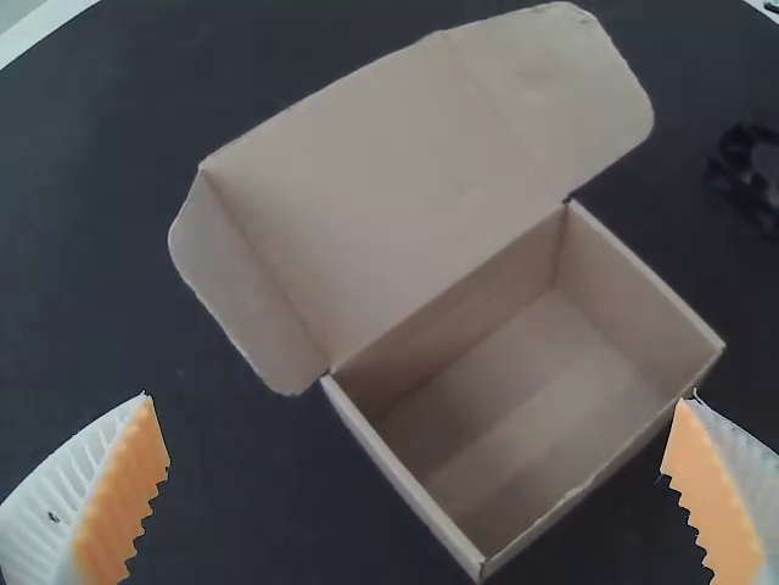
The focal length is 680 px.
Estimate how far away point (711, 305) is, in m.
0.439
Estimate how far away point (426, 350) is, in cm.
39.2
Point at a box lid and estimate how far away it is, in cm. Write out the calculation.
Position in the image: (318, 230)
Opposite edges: (340, 80), (475, 267)
Size in the image = √((475 − 340)² + (267 − 80)²) = 231 px
Physical size ≈ 12.6 cm
Depth = focal length × physical size ÷ size in the image = 680 × 12.6 ÷ 231 = 37.1 cm
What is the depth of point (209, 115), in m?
0.577
